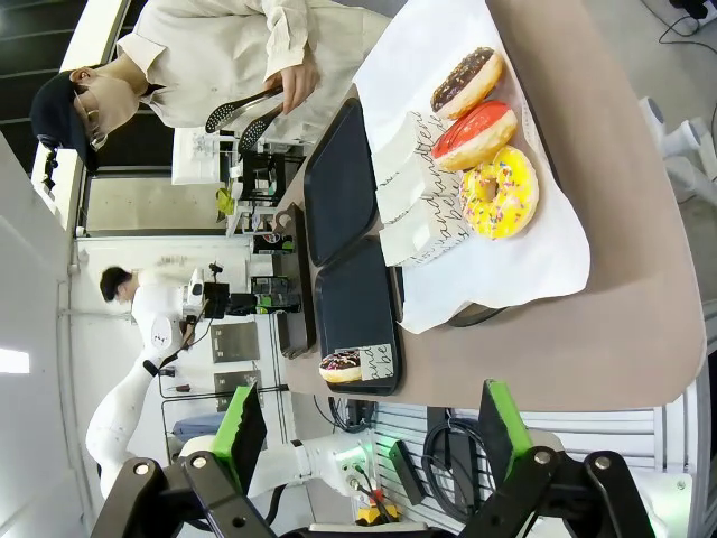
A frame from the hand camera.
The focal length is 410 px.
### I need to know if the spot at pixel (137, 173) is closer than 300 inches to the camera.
Yep.

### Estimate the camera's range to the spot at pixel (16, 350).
85.4 inches.

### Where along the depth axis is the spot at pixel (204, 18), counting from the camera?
24.7 inches.

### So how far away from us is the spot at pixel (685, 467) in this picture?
12.1 inches.

